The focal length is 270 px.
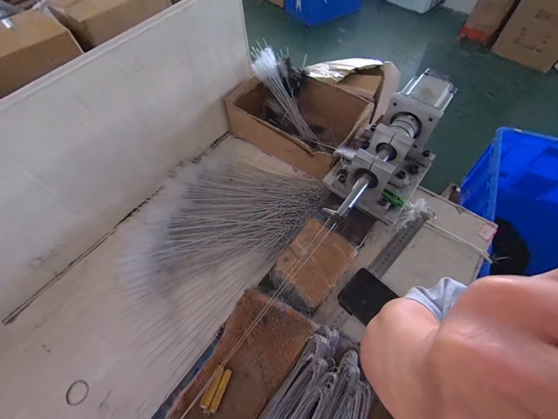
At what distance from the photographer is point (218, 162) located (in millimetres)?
603

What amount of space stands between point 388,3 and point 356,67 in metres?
1.846

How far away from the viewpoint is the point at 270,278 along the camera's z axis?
44.1 centimetres

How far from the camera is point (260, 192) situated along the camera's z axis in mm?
564

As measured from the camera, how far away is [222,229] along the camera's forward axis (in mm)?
506

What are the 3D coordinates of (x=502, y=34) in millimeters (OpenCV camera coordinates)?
(1563, -1223, 1844)

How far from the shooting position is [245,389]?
0.364 metres

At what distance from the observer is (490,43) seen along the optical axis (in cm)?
198.9

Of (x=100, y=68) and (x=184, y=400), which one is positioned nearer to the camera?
(x=184, y=400)

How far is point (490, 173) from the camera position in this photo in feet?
2.933

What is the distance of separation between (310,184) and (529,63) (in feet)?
7.428

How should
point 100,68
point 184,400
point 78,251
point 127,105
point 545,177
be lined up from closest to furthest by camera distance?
point 184,400 → point 100,68 → point 127,105 → point 78,251 → point 545,177

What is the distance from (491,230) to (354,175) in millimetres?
310

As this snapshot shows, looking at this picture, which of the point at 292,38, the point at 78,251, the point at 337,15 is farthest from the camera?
the point at 292,38

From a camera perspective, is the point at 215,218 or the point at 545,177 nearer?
the point at 215,218

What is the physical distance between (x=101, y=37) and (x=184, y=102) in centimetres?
135.4

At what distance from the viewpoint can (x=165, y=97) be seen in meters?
0.501

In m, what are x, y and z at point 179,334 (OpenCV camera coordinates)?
(-0.163, 0.208, 0.446)

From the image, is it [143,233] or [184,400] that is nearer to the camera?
[184,400]

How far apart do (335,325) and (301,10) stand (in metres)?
2.331

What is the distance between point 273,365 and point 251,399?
0.050 meters

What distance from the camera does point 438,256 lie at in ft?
1.594

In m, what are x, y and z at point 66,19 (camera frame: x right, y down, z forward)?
(-1.104, -0.986, 1.436)
